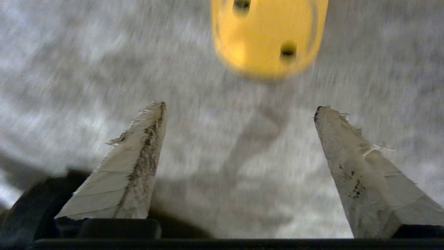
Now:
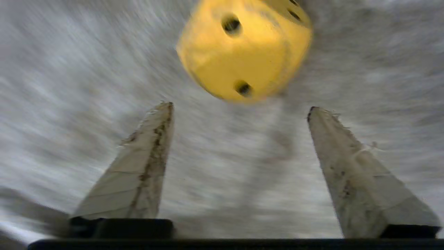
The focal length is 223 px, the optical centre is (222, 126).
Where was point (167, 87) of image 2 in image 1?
[163, 23]
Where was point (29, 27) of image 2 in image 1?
out of view
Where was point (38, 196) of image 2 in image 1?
[12, 145]
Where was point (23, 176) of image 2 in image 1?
out of view
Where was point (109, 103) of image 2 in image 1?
[95, 37]
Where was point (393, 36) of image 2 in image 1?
out of view
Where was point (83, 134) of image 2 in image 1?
[65, 74]
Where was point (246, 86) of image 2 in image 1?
moved
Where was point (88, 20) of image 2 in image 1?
out of view
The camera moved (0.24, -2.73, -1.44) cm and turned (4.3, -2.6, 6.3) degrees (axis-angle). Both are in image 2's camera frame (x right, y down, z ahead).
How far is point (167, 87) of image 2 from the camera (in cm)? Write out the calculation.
Same point in image 1: (163, 23)
Lens distortion: small
With the camera's turn undone = (163, 23) rotated by (-4.3, 2.6, -6.3) degrees = (166, 50)
Shift in y = 50 - 87 = -37 px
Pixels from centre = 50 - 126 = -76 px
Depth = (focal length * move down - pixels from centre * move ahead) / shift = (223 * (-2.73) - (-76) * (-1.44)) / (-37) = (-608.79 - 109.44) / (-37) = -718.23 / (-37) = 19.4 cm
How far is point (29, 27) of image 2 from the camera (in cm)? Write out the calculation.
Same point in image 1: out of view, so can't triangulate
Estimated depth ~ 17.5 cm
